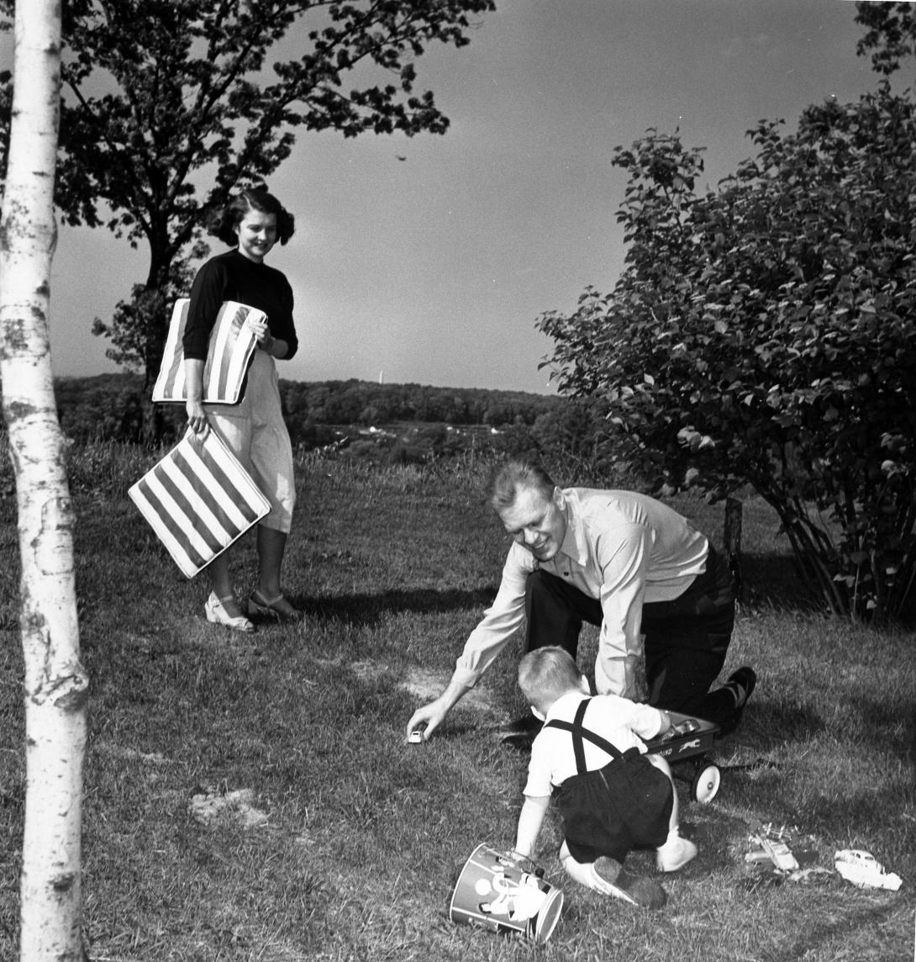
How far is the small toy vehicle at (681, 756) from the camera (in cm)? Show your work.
Edge pixels: (696, 718), (696, 803)
Physical span ≈ 30.9 cm
Span in pixels = 803 - 718 = 85 px
Focal length ≈ 1160 px
Depth = focal length · physical span / span in pixels = 1160 · 30.9 / 85 = 421.7 cm
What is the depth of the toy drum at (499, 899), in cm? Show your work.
Edge pixels: (457, 878), (560, 919)
Physical span ≈ 31.5 cm
Span in pixels = √((560 - 457)² + (919 - 878)²) = 111 px
Depth = focal length · physical span / span in pixels = 1160 · 31.5 / 111 = 329.2 cm
